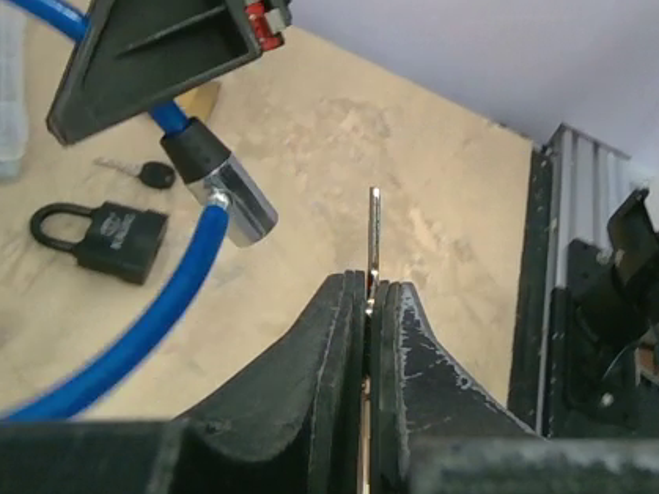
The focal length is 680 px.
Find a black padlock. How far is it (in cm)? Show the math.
Location: (114, 250)
Edges: (36, 212), (157, 251)
Span in pixels = √((157 - 36)² + (251 - 212)²) = 127 px
Physical span ≈ 9.3 cm
Depth = focal length · physical span / span in pixels = 680 · 9.3 / 127 = 49.8 cm
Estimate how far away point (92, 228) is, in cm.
47.4
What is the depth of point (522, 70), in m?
0.818
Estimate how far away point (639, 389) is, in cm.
59.9
